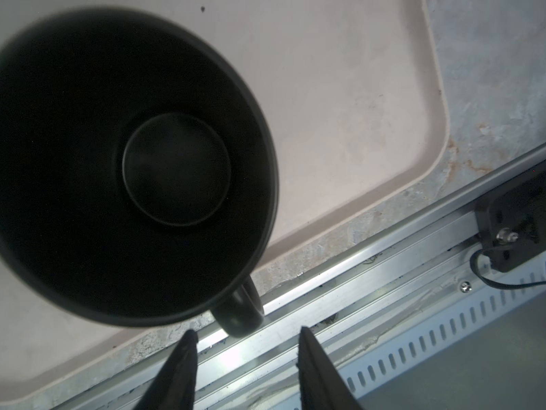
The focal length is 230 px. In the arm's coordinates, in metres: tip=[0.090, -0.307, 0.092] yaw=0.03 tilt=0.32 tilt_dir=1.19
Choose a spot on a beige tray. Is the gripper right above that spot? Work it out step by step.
Beige tray: pixel (364, 106)
Spot straight below the gripper: (241, 339)
Offset right in the image ≈ 0.099 m
Offset up in the image ≈ 0.106 m
Image right, in the arm's axes = (cos(yaw), sin(yaw)) = (cos(0.03), sin(0.03)) = (1.000, 0.030)
Image up, in the arm's axes = (-sin(yaw), cos(yaw)) = (-0.030, 1.000)
Move = offset right × image right + offset up × image up = 0.099 × (1.000, 0.030) + 0.106 × (-0.030, 1.000) = (0.096, 0.109) m
Goal = tip + move = (0.090, -0.307) + (0.096, 0.109) = (0.186, -0.198) m
Distance to move = √(0.096² + 0.109²) = 0.145 m
Lined up (within 0.02 m)? 0.145 ≥ 0.02, so no
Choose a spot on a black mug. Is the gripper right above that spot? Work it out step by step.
Black mug: pixel (119, 166)
Spot straight below the gripper: (241, 339)
Offset right in the image ≈ -0.065 m
Offset up in the image ≈ 0.067 m
Image right, in the arm's axes = (cos(yaw), sin(yaw)) = (cos(0.03), sin(0.03)) = (1.000, 0.030)
Image up, in the arm's axes = (-sin(yaw), cos(yaw)) = (-0.030, 1.000)
Move = offset right × image right + offset up × image up = -0.065 × (1.000, 0.030) + 0.067 × (-0.030, 1.000) = (-0.067, 0.065) m
Goal = tip + move = (0.090, -0.307) + (-0.067, 0.065) = (0.023, -0.242) m
Distance to move = √((-0.067)² + 0.065²) = 0.093 m
Lined up (within 0.02 m)? 0.093 ≥ 0.02, so no
